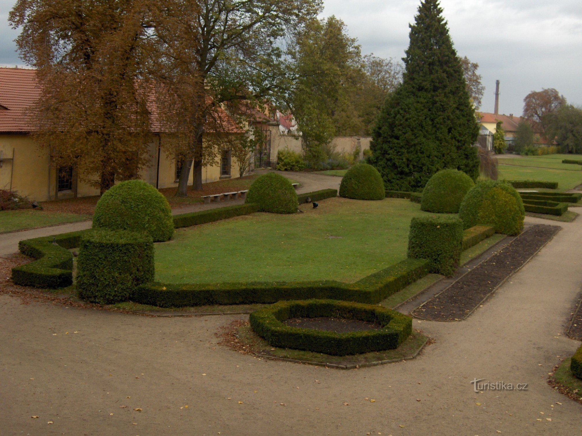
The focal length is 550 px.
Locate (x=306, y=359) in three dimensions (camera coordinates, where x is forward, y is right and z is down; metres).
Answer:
(8.17, 0.23, 2.11)

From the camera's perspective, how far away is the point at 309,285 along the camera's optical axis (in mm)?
11008

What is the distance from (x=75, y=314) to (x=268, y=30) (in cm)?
1896

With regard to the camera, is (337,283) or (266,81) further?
(266,81)

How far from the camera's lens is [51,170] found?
23922 mm

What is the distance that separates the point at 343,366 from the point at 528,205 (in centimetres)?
2089

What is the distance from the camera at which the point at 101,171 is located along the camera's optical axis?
21969 millimetres

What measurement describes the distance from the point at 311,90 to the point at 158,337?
19.5 meters

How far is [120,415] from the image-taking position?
245 inches

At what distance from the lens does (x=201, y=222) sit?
2034cm

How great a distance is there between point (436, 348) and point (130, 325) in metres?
5.22

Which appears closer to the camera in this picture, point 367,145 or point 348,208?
point 348,208

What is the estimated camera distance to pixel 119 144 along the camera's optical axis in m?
20.8

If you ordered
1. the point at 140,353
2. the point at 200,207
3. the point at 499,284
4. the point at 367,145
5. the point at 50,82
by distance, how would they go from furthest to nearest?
1. the point at 367,145
2. the point at 200,207
3. the point at 50,82
4. the point at 499,284
5. the point at 140,353

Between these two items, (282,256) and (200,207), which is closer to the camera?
(282,256)

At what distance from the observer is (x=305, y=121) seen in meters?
26.6

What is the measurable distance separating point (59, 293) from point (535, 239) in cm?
1571

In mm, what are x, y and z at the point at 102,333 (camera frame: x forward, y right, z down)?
(9016, -3088, 1903)

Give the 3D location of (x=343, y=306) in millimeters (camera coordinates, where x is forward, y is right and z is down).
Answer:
(10008, 962, 1620)

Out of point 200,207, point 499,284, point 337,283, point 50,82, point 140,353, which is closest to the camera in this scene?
point 140,353

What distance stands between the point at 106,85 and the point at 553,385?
60.1 feet

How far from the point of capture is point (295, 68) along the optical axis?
83.9 feet

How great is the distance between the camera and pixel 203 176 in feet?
110
